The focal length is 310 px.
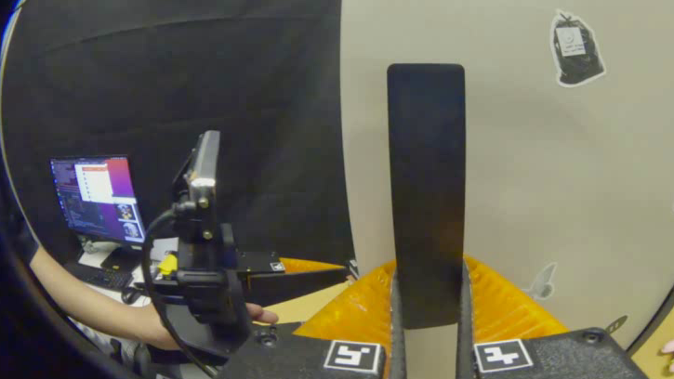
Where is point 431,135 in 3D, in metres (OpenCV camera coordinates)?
(0.034, -0.022, 0.102)

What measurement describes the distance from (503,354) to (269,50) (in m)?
0.94

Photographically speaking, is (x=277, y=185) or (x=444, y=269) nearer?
(x=444, y=269)

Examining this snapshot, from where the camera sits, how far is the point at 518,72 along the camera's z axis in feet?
0.36

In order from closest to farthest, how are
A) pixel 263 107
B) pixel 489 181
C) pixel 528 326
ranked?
pixel 528 326
pixel 489 181
pixel 263 107

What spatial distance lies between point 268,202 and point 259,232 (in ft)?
0.40

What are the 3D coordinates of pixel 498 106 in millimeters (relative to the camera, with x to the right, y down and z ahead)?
(74, -43, 118)

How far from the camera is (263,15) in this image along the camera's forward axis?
0.76m

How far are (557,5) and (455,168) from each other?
114mm

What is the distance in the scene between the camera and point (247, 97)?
2.731 feet

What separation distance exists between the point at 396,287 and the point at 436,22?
0.456ft

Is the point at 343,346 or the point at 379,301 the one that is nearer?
the point at 343,346

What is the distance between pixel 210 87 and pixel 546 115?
2.940 ft

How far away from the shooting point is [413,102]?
0.328ft

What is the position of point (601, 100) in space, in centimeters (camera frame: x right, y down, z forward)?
(13.4, -4.9, 10.3)

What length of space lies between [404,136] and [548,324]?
9.2cm

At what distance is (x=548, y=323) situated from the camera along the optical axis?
0.07 m

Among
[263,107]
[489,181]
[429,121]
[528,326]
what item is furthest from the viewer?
[263,107]

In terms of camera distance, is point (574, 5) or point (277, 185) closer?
point (574, 5)

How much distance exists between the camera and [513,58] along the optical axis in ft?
0.36

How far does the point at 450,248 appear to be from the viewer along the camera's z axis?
115 mm

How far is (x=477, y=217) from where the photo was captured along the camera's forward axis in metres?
0.14

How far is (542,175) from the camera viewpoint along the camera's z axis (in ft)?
0.40
